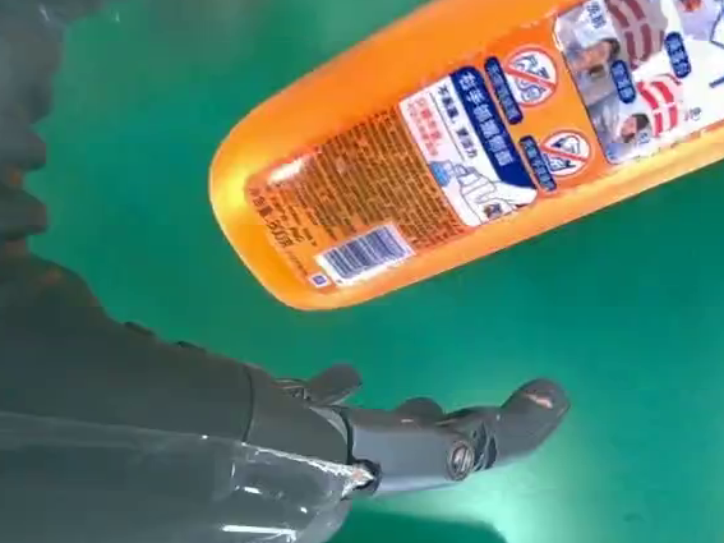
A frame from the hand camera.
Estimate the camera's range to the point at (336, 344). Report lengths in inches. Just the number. 12.1
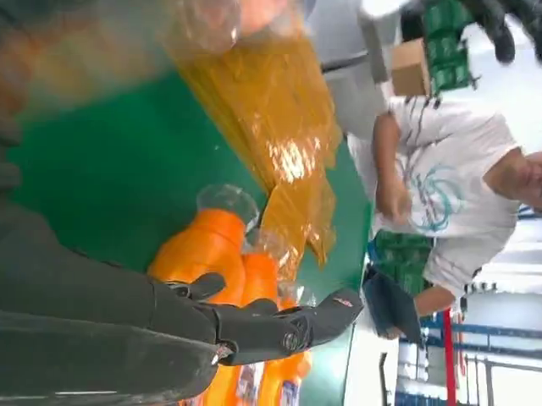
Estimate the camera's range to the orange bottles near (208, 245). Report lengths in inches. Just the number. 11.3
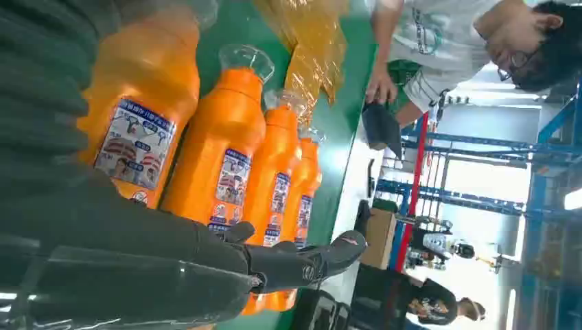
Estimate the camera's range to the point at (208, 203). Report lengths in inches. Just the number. 10.7
